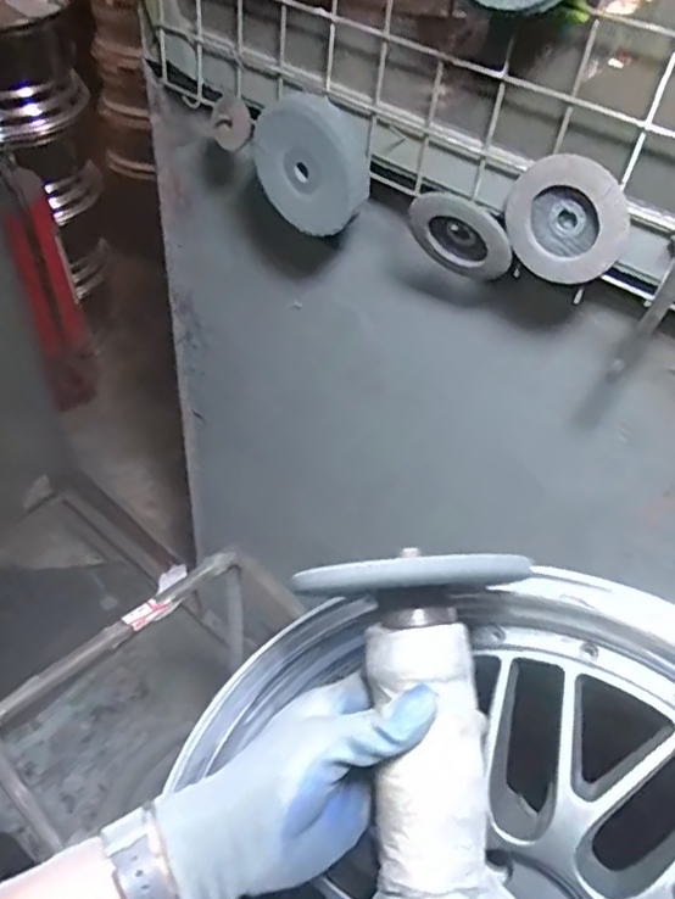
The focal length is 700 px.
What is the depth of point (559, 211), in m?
0.536
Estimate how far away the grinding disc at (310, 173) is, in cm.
65.4
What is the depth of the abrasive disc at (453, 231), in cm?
62.0
